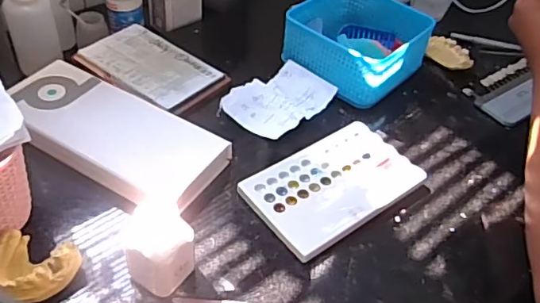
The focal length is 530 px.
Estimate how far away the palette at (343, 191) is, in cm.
48.2
